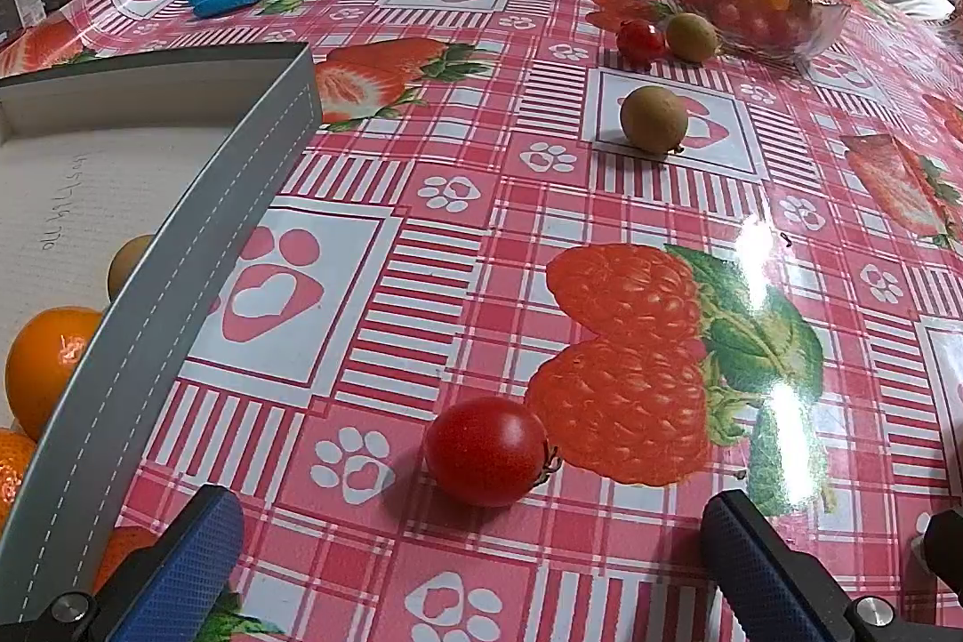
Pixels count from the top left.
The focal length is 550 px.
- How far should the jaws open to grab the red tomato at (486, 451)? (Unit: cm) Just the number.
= 2.3
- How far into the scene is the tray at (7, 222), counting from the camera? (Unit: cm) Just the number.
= 16.7
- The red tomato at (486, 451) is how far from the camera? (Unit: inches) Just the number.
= 4.0
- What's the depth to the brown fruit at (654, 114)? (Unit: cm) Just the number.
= 17.2
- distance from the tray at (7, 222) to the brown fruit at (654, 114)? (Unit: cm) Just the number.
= 26.0
